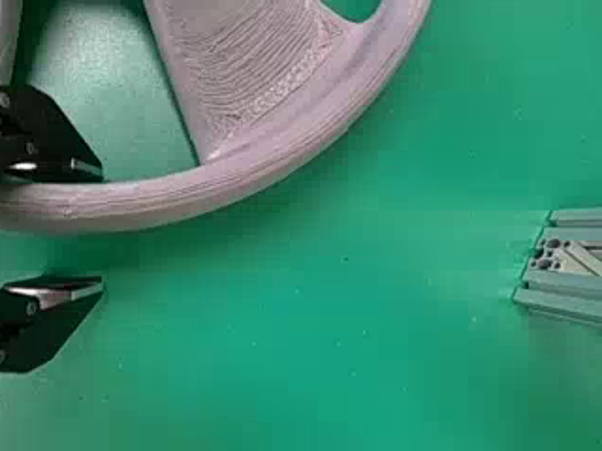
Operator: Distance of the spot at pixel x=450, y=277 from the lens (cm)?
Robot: It's about 22.7 cm away.
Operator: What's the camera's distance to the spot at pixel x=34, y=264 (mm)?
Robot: Around 155 mm.
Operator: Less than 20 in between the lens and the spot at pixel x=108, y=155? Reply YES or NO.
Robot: YES
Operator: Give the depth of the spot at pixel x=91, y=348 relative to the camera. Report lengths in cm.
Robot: Around 16.1 cm.
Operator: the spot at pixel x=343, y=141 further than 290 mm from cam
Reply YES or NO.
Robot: NO
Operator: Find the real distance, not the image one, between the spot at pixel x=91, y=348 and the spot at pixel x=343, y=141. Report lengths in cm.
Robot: Somewhere around 15.0 cm.
